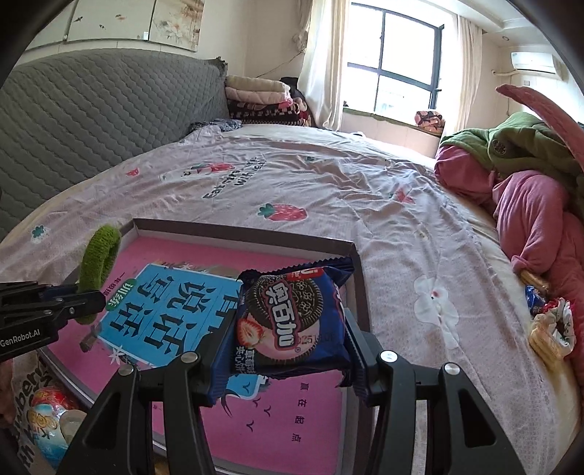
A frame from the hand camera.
1. Could you tell me how far apart pixel [451, 261] and pixel [185, 282] really are?
35.5 centimetres
2. how far away is pixel [451, 261] from the camera in this shot
27.3 centimetres
3. Which of pixel [414, 291] and pixel [446, 221] is at the greater distance from the camera?
Pixel [446, 221]
4. Report the depth value at pixel [185, 282].
21.4 centimetres
5. What's the depth to pixel [366, 111]?
219.7 centimetres
